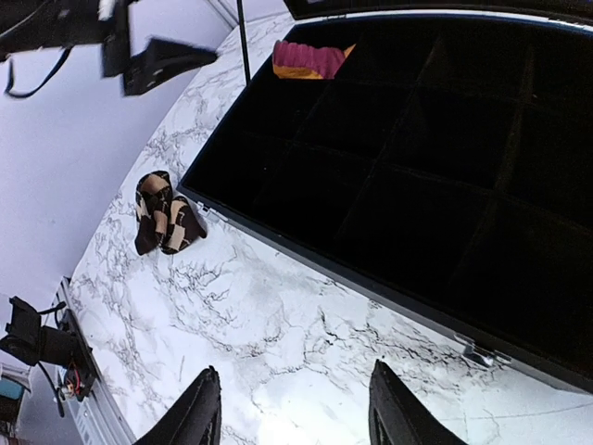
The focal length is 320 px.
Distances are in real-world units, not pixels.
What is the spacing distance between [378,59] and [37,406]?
33.60 inches

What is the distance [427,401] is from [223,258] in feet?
0.790

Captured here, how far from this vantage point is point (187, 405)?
6.9 cm

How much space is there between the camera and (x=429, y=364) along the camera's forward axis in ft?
0.615

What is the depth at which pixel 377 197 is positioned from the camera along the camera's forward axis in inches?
8.27

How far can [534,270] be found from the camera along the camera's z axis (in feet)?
0.500

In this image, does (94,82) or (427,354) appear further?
(94,82)

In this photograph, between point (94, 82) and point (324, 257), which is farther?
point (94, 82)

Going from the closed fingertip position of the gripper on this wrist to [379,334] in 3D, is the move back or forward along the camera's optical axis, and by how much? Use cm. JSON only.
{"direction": "forward", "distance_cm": 12.3}

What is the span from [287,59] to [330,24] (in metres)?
0.070

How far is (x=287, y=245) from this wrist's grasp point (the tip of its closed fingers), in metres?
0.113

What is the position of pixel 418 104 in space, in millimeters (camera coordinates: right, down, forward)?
(100, -90, 223)

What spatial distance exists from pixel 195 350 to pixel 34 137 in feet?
1.731

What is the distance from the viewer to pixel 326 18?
308 mm

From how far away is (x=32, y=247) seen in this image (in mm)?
524

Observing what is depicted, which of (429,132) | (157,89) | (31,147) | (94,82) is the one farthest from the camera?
(157,89)

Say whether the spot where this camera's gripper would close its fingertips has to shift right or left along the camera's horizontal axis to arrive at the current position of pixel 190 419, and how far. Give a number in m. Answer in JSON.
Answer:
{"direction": "left", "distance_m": 0.025}

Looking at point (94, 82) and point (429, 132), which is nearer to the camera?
point (429, 132)

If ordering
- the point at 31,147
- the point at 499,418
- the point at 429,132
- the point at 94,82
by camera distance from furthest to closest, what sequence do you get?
the point at 94,82, the point at 31,147, the point at 429,132, the point at 499,418

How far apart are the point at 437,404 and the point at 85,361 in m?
0.476

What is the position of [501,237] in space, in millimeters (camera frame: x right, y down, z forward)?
(127, 10, 162)

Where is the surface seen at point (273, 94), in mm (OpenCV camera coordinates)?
(-16, -134, 321)

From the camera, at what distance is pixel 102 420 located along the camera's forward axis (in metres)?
0.331

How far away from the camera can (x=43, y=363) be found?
490 mm

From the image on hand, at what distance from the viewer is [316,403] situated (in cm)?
21.5

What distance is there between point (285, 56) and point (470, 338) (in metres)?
0.296

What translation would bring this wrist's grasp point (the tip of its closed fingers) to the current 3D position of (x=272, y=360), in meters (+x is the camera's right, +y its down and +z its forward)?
(-0.015, 0.065, 0.158)
